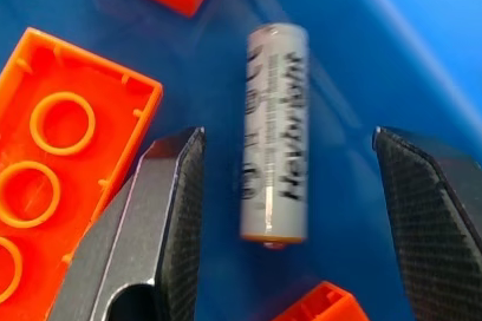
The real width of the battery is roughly 14 mm.
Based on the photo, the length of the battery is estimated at 51 mm.
